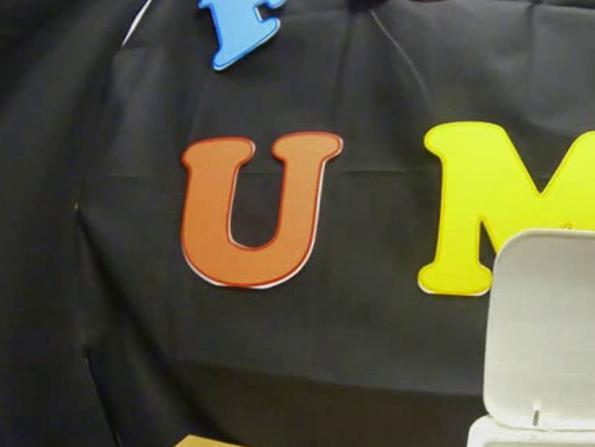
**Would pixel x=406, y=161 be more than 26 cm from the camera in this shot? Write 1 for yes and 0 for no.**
1

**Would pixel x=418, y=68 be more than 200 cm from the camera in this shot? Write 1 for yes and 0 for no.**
0

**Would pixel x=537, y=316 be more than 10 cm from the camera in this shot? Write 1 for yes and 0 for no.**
1

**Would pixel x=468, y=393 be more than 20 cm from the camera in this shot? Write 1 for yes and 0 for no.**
1

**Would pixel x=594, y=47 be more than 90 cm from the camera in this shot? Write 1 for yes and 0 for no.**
0

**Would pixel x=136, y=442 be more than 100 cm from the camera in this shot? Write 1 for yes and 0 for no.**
0

